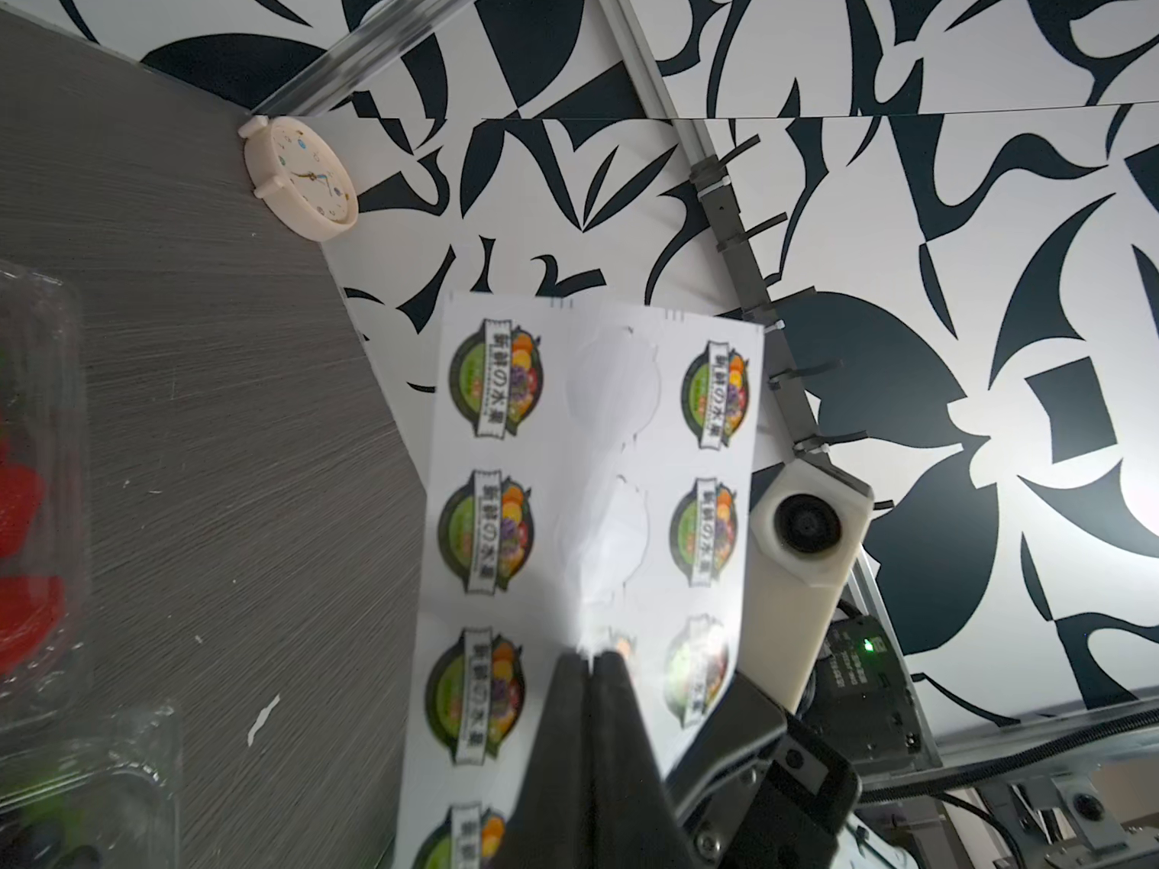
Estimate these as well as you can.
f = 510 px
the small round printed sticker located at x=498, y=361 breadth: 1.8 cm
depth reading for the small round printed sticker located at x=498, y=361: 9.5 cm
